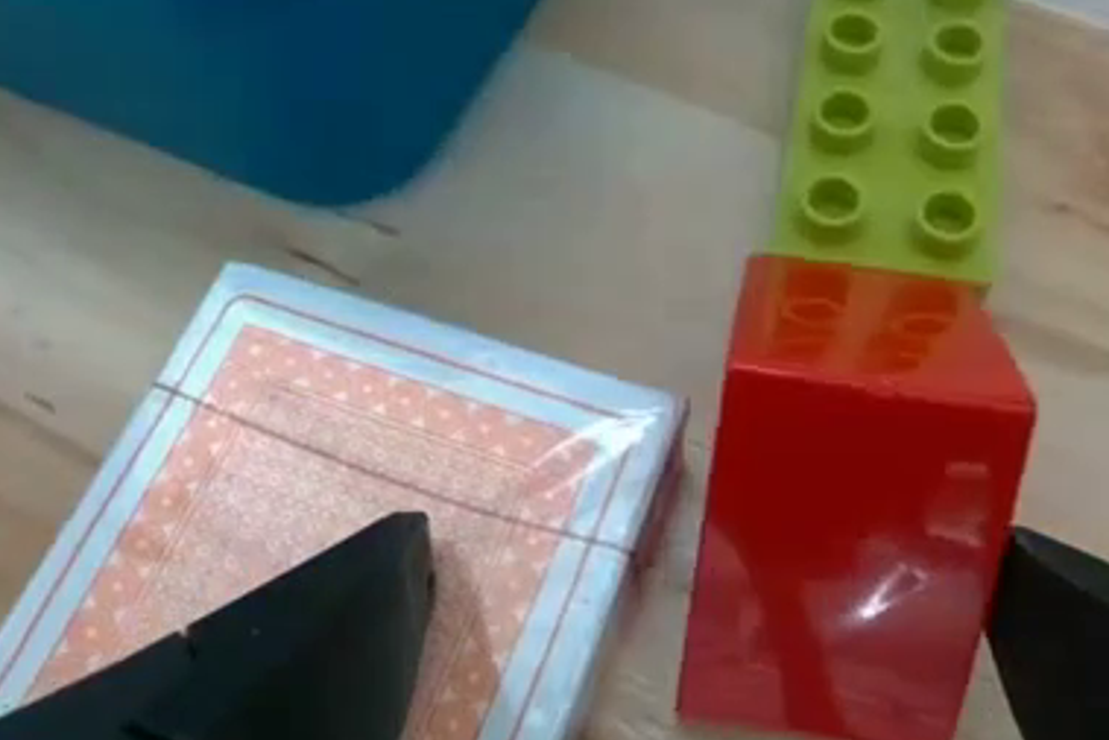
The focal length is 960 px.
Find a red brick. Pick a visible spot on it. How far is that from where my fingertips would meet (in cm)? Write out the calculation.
Where the fingertips would meet: at (713, 558), depth ≈ 10.9 cm
Red brick: at (858, 545), depth ≈ 9.9 cm
Forward = object depth - fingertip depth = 9.9 - 10.9 = -1.0 cm
Right of the fingertips ≈ 1.4 cm
Down from the fingertips ≈ -0.3 cm
Straight-line distance = √(forward² + right² + down²) = √((-1.0)² + 1.4² + (-0.3)²) = 1.7 cm
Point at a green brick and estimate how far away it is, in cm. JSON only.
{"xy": [893, 106], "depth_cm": 15.0}
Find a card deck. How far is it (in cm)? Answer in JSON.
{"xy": [302, 466], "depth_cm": 11.7}
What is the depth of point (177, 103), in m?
0.139
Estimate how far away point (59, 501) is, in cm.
13.7
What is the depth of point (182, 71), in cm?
12.8
